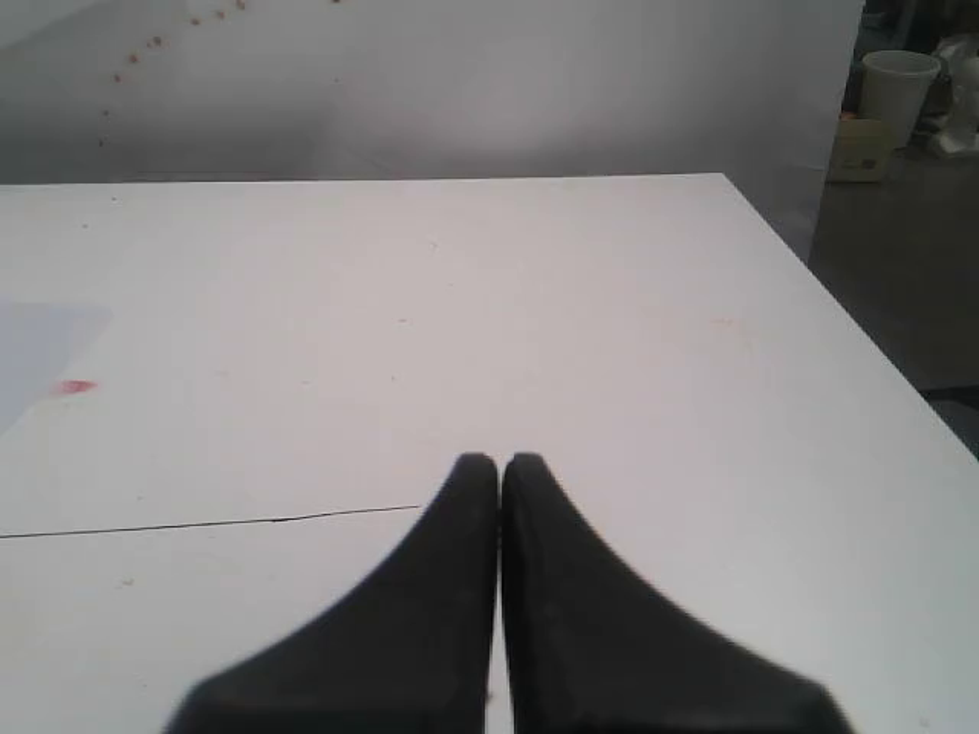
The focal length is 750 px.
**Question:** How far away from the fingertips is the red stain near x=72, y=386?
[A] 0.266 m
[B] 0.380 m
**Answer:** [B] 0.380 m

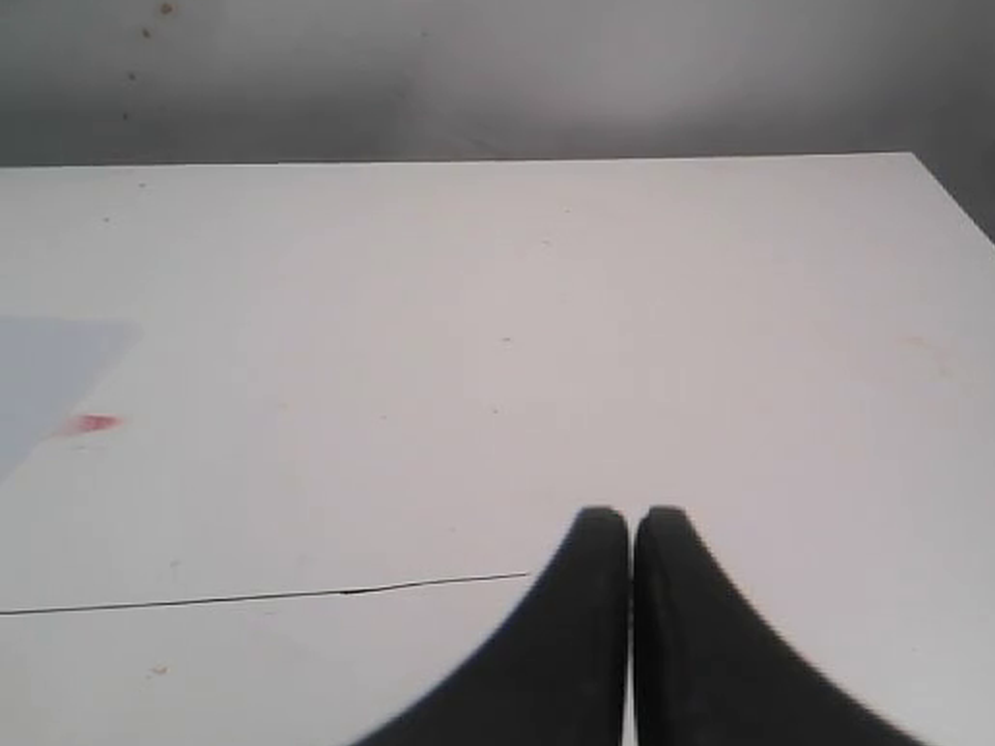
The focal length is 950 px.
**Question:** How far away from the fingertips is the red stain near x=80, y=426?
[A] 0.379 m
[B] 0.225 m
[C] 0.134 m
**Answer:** [A] 0.379 m

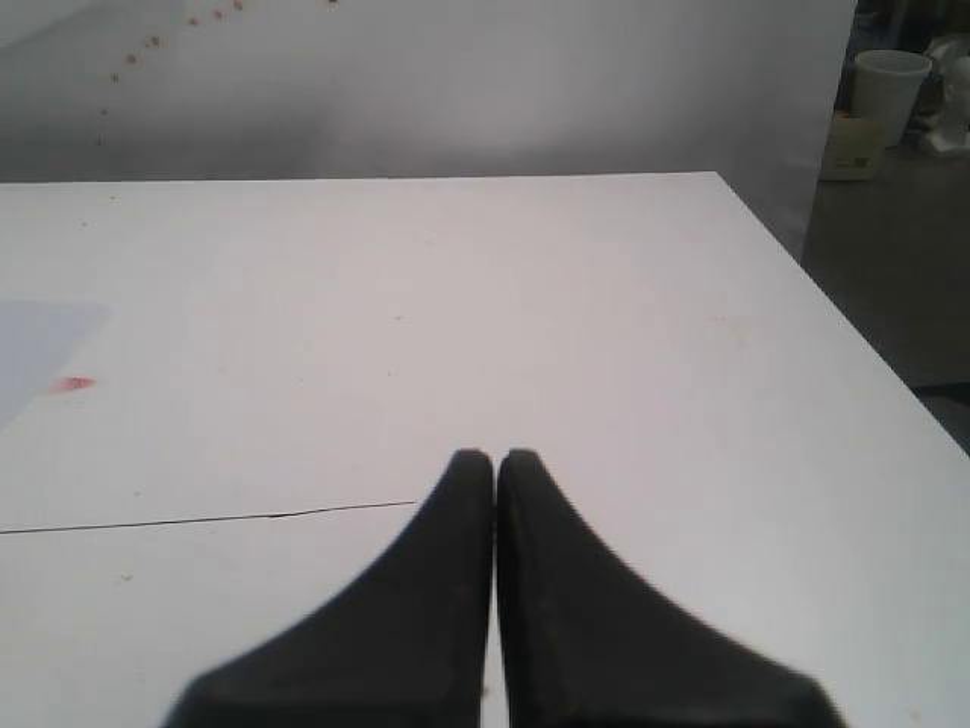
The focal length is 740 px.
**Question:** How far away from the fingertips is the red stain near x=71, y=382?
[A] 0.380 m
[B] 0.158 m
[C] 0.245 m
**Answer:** [A] 0.380 m

